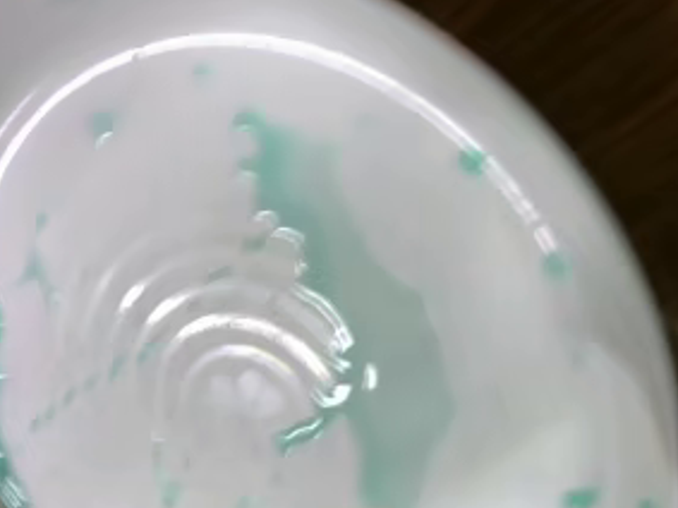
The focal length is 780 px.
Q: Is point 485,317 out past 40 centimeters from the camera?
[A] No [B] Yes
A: A
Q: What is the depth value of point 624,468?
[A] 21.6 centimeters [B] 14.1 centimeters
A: B
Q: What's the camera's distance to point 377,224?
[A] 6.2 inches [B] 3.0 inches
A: A
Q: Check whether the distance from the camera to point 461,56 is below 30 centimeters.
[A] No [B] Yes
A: B
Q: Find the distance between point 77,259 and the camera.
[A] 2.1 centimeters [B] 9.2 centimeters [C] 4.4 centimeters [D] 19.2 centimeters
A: D
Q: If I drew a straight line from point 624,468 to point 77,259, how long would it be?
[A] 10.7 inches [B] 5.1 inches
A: B
